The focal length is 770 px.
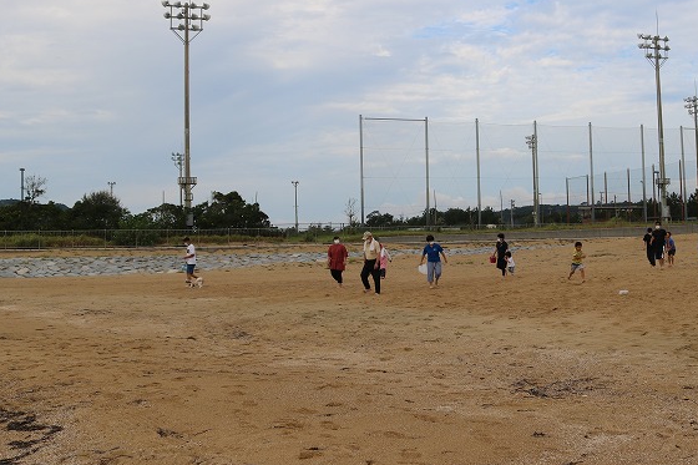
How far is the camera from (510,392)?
837cm

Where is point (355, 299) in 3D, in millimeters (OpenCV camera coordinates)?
(171, 1625, 18753)

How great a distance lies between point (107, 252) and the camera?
4242cm

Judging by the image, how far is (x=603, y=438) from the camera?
636 cm

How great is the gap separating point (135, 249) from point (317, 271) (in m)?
15.2

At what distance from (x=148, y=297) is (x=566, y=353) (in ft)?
45.4

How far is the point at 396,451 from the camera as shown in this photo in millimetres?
6031

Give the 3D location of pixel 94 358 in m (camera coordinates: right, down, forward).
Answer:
(-3.49, 1.72, 10.76)

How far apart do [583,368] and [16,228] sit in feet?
182

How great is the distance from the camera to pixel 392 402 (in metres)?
7.78

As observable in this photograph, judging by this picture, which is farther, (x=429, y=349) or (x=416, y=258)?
(x=416, y=258)

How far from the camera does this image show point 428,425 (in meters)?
6.78

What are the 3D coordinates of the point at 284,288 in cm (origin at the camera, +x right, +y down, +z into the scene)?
(-187, 164, 2274)

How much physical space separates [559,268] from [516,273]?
259cm

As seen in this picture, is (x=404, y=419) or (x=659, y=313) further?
(x=659, y=313)

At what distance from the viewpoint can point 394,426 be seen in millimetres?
6758

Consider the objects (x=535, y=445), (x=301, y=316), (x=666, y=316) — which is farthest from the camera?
(x=301, y=316)

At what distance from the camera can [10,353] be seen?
11435 millimetres

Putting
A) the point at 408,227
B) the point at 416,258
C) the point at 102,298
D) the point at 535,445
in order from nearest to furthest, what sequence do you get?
the point at 535,445 < the point at 102,298 < the point at 416,258 < the point at 408,227

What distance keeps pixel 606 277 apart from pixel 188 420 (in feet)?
53.8

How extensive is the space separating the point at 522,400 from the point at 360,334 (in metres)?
5.72

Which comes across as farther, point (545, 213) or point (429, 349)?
point (545, 213)

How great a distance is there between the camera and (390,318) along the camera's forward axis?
49.9 feet
